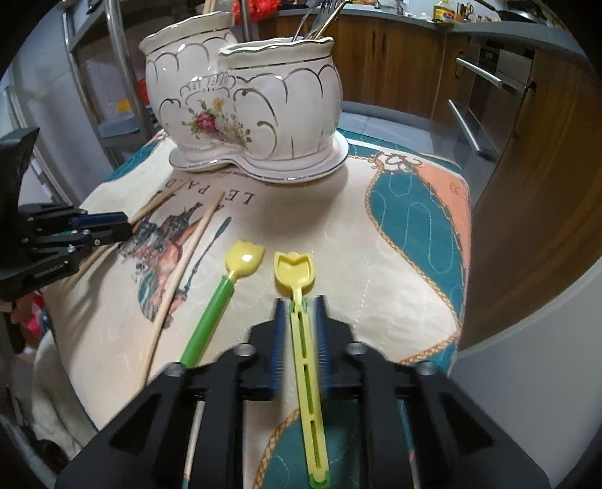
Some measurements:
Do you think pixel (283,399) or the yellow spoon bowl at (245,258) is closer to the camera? pixel (283,399)
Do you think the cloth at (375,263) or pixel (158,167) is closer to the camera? the cloth at (375,263)
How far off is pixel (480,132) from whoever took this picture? 48.2cm
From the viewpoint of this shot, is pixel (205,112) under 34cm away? yes
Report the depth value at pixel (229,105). 12.7cm
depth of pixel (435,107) 107.9cm
